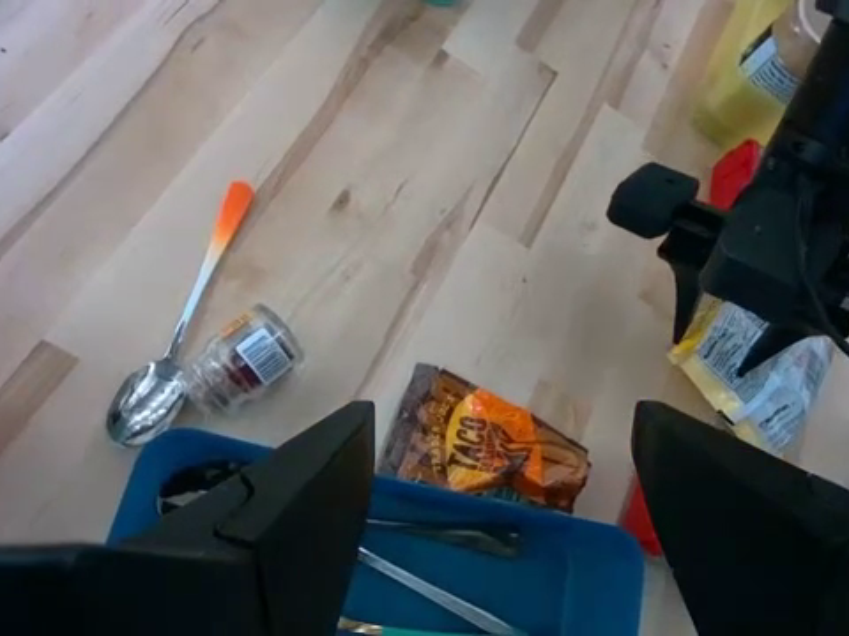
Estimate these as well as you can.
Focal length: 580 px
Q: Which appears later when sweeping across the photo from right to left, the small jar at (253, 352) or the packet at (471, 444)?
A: The small jar
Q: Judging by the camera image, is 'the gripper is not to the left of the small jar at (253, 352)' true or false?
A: True
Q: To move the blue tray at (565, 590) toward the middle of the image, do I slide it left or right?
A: Left
